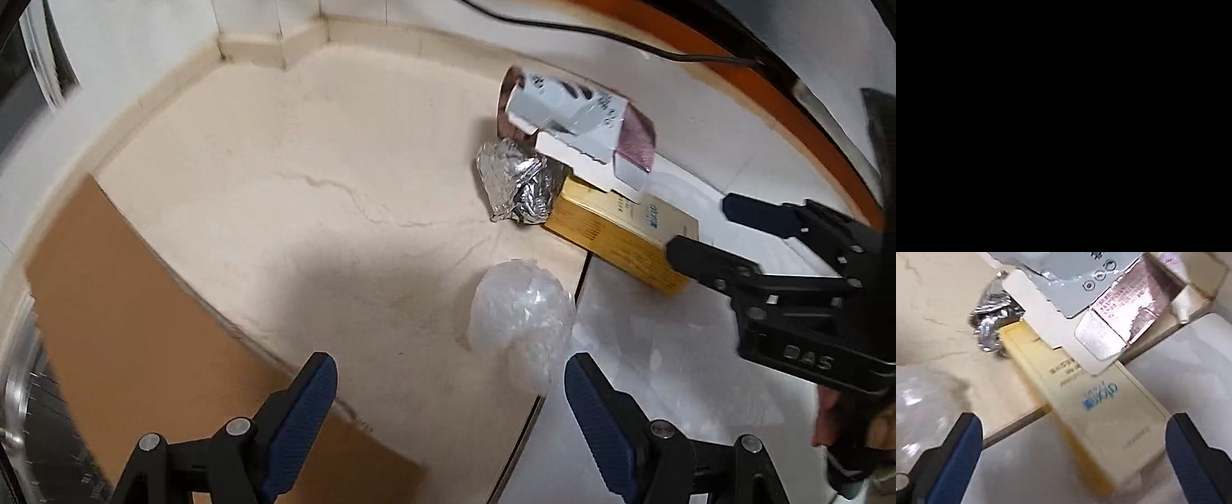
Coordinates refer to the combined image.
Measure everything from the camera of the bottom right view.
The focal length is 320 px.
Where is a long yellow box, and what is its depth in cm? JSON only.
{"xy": [1099, 407], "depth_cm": 17.1}
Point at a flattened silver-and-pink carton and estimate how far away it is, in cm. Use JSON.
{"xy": [1073, 266], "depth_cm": 19.1}
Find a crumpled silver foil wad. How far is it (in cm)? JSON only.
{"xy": [989, 321], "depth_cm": 21.0}
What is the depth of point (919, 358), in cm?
23.2
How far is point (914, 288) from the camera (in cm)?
28.0
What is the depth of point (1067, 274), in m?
0.193
